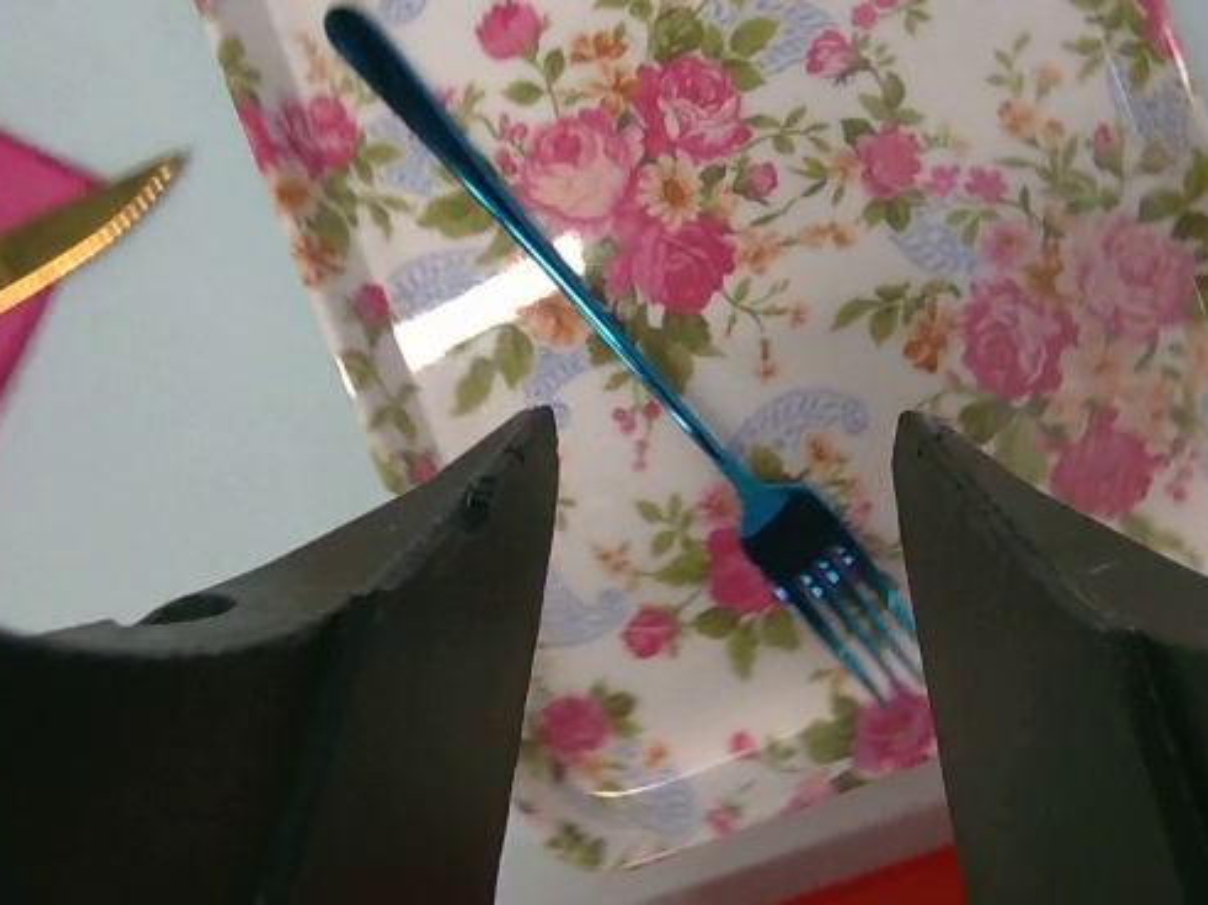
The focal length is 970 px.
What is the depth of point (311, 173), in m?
0.233
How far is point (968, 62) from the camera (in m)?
0.238
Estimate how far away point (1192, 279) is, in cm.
24.1
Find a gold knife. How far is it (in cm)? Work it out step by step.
Pixel: (18, 264)
Endpoints: (44, 215), (70, 270)
Apparent span = √((70 - 44)² + (270 - 215)²) = 61 px
True span ≈ 1.5 cm
Depth = focal length · true span / apparent span = 970 · 1.5 / 61 = 23.9 cm
